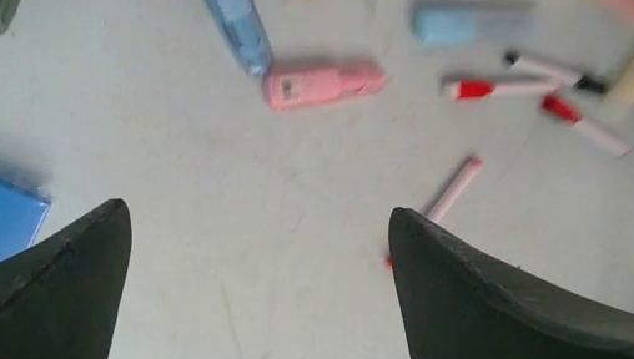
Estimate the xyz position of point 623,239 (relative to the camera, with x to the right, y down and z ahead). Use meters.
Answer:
(0.275, 0.054, 0.517)

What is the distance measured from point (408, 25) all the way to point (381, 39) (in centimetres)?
2.4

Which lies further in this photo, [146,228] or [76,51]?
[146,228]

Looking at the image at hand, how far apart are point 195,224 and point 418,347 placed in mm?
229

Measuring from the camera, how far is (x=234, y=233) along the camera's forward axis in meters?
0.346

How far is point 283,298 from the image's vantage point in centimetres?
37.0

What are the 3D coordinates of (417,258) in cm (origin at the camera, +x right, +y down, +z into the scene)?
(2.2, 1.8, 12.6)

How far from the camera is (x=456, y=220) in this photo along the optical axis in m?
0.426

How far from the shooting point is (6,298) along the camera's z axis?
3.21 inches

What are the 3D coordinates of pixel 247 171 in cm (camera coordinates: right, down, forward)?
(-4.5, -0.5, 34.3)

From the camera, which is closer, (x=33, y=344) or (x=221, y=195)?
(x=33, y=344)

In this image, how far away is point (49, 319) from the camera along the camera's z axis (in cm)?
9.2

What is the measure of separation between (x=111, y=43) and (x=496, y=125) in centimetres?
29.1

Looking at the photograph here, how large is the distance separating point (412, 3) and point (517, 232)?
207 mm

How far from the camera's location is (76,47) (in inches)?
11.24

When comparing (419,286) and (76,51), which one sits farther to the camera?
(76,51)

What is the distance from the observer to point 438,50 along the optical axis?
394 mm

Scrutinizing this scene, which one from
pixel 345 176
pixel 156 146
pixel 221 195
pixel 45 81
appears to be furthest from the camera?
pixel 345 176

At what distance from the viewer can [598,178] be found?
1.608 ft

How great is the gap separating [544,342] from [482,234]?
0.383m

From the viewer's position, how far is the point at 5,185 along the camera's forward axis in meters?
0.273

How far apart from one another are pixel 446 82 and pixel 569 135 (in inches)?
5.47

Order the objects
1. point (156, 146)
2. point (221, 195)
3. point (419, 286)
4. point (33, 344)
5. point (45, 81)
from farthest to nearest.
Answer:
point (221, 195) → point (156, 146) → point (45, 81) → point (419, 286) → point (33, 344)
